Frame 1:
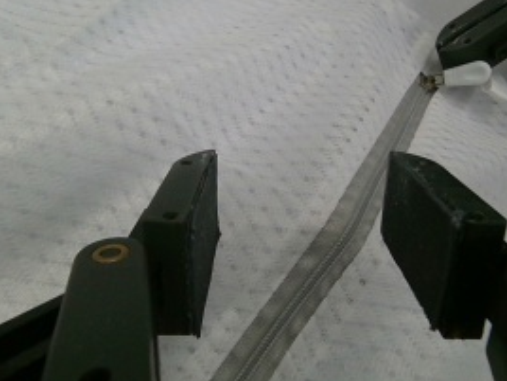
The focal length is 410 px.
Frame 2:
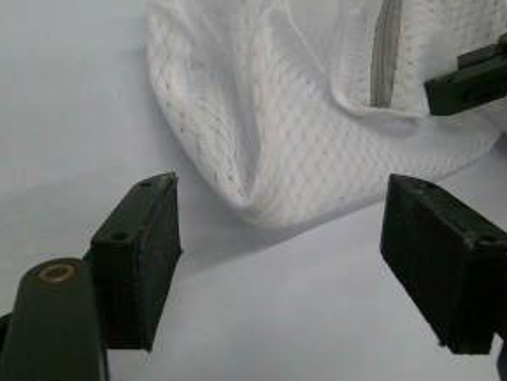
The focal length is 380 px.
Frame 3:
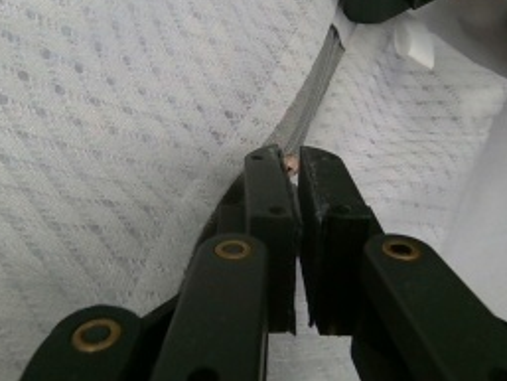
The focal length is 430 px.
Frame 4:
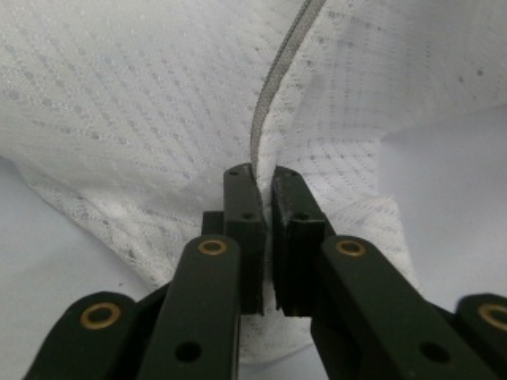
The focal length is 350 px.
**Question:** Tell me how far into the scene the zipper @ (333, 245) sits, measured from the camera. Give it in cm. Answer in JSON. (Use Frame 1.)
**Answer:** {"answer_cm": 14.8}

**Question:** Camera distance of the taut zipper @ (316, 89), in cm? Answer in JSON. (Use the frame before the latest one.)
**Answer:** {"answer_cm": 14.2}

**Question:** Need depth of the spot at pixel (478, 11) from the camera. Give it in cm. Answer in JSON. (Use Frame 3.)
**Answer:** {"answer_cm": 20.7}

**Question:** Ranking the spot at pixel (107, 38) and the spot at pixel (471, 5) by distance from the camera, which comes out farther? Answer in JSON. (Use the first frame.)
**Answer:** {"answer": "spot at pixel (471, 5)"}

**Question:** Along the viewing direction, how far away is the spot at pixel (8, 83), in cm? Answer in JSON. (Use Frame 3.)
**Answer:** {"answer_cm": 9.5}

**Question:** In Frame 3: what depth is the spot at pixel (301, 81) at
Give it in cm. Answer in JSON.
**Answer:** {"answer_cm": 13.7}

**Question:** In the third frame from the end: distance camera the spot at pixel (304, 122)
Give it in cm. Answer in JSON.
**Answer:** {"answer_cm": 18.6}

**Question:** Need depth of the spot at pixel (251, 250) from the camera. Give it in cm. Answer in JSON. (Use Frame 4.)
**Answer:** {"answer_cm": 8.5}

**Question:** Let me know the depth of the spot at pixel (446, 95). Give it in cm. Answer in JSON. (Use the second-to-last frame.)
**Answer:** {"answer_cm": 16.8}

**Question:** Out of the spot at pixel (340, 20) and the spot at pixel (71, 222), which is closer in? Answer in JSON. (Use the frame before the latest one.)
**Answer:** {"answer": "spot at pixel (71, 222)"}

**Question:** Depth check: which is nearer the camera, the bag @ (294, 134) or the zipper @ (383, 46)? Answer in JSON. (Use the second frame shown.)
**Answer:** {"answer": "bag"}

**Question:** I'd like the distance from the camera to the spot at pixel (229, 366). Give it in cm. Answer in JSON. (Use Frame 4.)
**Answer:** {"answer_cm": 4.8}

